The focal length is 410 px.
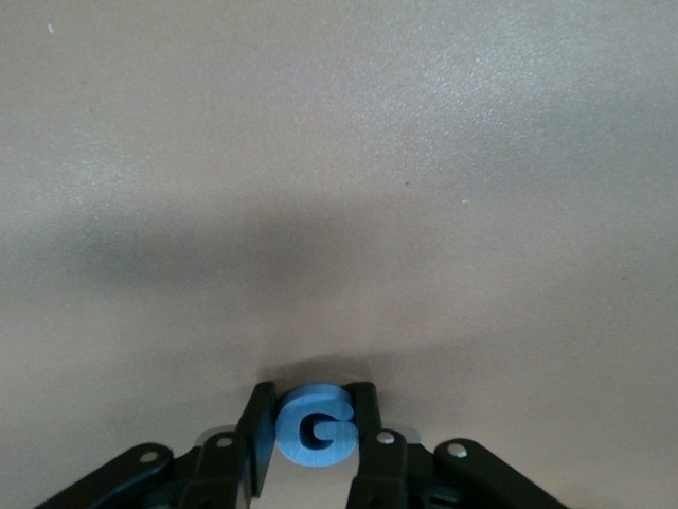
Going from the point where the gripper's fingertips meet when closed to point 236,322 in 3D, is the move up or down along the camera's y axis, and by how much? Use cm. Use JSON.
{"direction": "up", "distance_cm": 3.5}

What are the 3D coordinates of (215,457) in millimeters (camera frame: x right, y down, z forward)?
(-34, 54, 108)

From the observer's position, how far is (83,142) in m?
0.137

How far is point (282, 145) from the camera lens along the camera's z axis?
0.138 m

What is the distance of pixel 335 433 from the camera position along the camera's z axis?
5.90 inches

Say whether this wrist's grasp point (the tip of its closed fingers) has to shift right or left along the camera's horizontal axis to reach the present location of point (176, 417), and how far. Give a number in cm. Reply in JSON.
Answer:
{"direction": "left", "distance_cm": 5.3}

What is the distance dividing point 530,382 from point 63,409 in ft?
0.592

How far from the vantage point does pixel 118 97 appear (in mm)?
134

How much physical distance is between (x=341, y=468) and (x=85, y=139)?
15.4cm

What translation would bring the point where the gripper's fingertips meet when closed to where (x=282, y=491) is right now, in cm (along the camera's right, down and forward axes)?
(-1.3, 3.6, 0.2)

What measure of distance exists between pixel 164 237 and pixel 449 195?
0.330 feet

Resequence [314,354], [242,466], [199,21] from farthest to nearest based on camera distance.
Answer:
1. [314,354]
2. [199,21]
3. [242,466]

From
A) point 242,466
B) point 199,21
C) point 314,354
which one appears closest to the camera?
point 242,466

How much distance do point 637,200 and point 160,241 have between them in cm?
16.8

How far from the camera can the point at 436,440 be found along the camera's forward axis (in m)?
0.161

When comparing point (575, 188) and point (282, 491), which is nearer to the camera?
point (575, 188)

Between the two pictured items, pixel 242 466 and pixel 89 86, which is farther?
pixel 89 86

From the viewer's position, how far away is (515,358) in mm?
154

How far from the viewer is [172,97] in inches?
5.29

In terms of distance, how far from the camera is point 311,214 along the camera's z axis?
14.3 cm

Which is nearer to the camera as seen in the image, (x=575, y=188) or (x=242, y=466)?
(x=242, y=466)

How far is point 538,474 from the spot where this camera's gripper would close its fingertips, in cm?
9.5

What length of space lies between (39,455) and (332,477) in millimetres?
116

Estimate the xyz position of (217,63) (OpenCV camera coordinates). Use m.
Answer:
(-0.040, -0.063, 0.132)

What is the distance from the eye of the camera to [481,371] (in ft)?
0.509

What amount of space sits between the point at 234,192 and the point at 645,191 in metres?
0.143

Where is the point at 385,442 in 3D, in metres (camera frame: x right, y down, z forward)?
(0.012, 0.052, 0.113)
